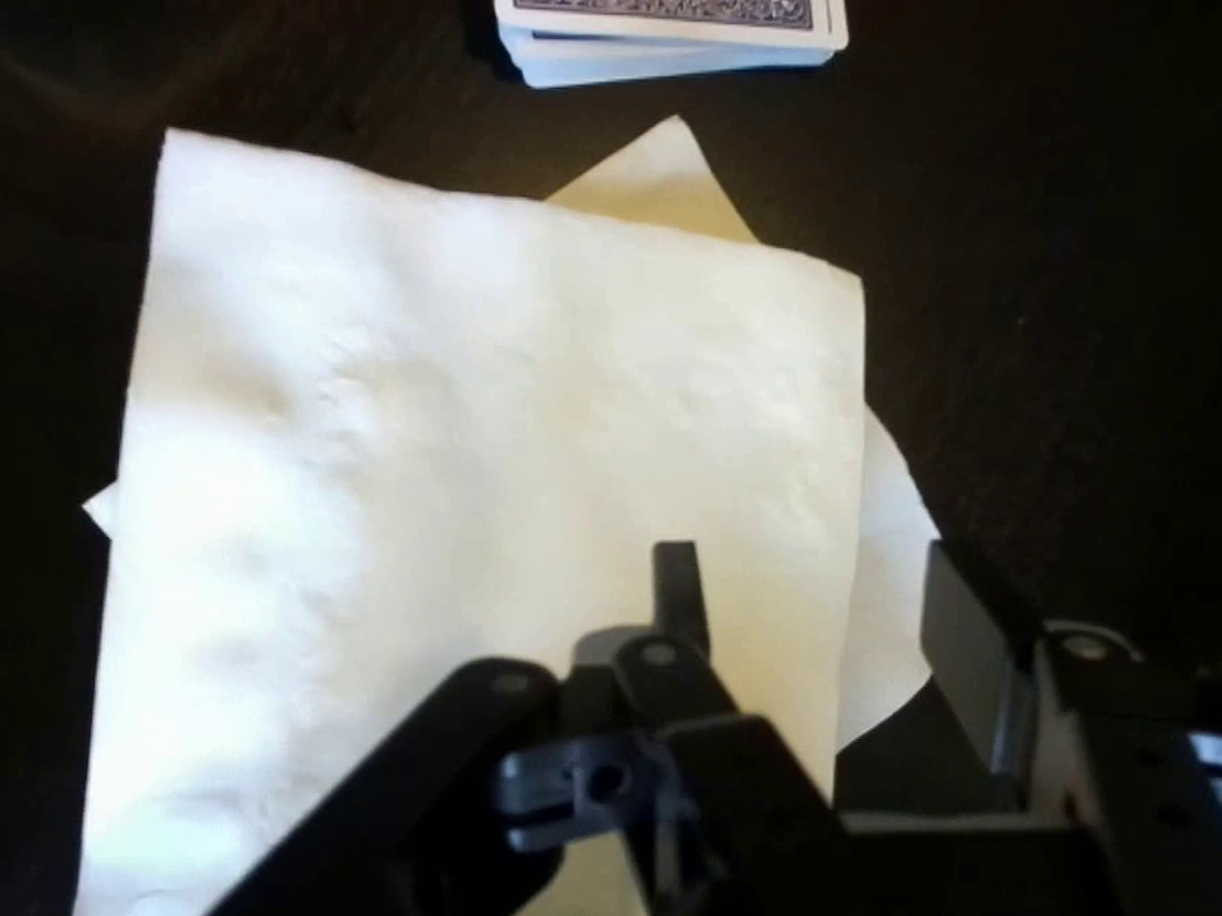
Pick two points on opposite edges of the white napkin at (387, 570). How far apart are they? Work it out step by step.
Real span ≈ 15.9 cm
Edges: (115, 542), (845, 617)
Apparent span = √((845 - 115)² + (617 - 542)²) = 734 px
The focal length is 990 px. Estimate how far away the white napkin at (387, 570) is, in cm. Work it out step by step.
Distance from the camera = focal length × real span / apparent span = 990 × 15.9 / 734 = 21.4 cm
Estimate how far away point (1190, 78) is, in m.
0.31
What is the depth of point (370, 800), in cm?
9.7
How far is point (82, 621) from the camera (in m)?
0.20
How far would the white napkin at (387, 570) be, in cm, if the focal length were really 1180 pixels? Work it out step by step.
Distance from the camera = focal length × real span / apparent span = 1180 × 15.9 / 734 = 25.6 cm
